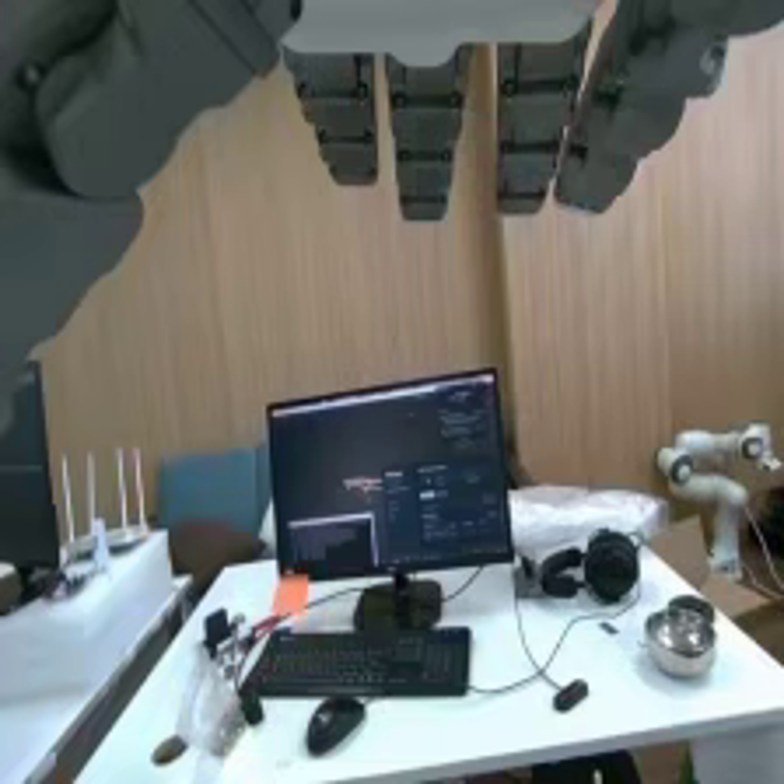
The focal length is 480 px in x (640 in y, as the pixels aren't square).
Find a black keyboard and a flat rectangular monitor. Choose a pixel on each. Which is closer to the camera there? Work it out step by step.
Black keyboard: at (358, 663), depth: about 95.1 cm
Flat rectangular monitor: at (390, 481), depth: about 110.6 cm
Comparison: 95.1 < 110.6
Closer to the camera: black keyboard
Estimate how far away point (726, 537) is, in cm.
259.3
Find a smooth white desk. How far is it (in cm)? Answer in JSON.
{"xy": [523, 705], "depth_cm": 81.6}
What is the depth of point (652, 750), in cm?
171.5
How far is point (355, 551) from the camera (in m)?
1.112
